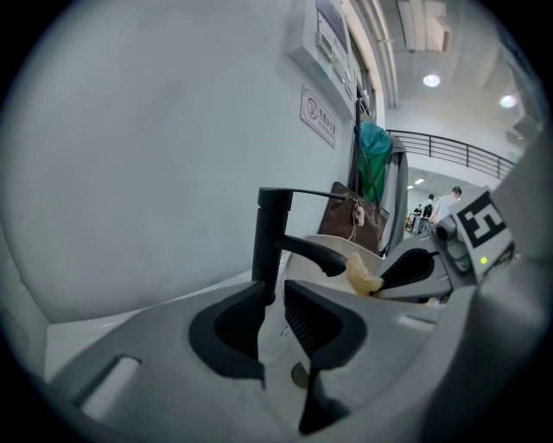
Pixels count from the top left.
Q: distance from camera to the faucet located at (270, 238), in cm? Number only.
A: 15.1
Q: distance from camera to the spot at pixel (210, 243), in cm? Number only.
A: 20.8
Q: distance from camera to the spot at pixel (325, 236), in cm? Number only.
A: 25.9
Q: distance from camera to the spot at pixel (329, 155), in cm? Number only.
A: 44.2
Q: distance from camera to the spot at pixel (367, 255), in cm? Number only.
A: 26.1
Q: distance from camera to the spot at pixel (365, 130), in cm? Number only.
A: 54.1
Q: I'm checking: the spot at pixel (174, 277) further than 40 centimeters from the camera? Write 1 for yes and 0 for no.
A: 0
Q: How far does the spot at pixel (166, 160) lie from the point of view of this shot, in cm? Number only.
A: 13.0
